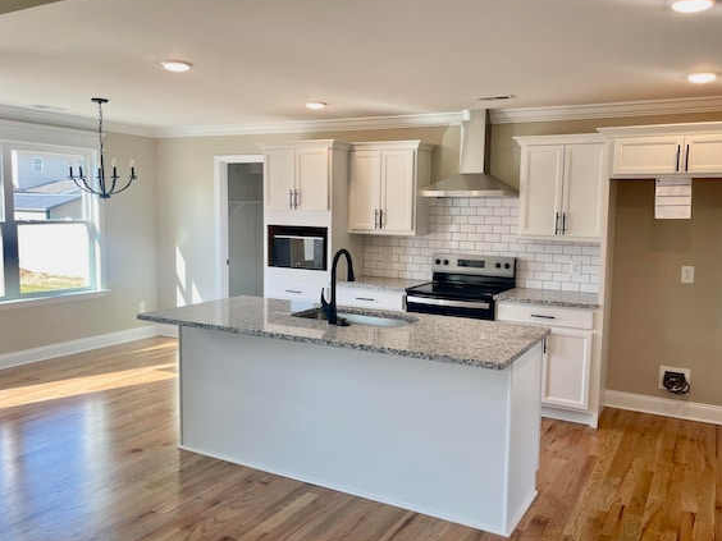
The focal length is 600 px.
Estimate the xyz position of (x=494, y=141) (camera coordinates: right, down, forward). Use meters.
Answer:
(1.10, -1.07, 4.97)

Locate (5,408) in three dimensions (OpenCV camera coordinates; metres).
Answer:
(-2.59, 1.01, 4.44)

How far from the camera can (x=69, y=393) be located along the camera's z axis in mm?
4835

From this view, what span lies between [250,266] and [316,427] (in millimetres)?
3563

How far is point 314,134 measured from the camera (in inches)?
230

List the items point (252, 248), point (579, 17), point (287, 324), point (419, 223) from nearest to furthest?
1. point (579, 17)
2. point (287, 324)
3. point (419, 223)
4. point (252, 248)

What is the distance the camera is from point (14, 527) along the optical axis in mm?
2816

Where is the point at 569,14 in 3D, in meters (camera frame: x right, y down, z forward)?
(0.86, -1.06, 2.48)

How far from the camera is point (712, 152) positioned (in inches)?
150

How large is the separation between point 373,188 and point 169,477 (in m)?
2.90

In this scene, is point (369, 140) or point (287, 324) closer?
point (287, 324)

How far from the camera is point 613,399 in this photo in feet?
15.5

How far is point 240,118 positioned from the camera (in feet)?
18.8

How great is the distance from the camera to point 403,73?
3614 millimetres

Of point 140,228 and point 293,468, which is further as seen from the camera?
point 140,228

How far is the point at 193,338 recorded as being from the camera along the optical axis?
363cm

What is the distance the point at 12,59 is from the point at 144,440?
2.42 m

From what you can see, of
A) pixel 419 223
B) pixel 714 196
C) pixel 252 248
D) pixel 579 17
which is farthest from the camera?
pixel 252 248

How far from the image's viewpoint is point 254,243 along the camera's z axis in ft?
21.6

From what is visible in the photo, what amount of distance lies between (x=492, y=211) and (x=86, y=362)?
4.02m

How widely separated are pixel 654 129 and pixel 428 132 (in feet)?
6.19

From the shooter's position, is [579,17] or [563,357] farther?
[563,357]

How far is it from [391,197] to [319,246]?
763mm
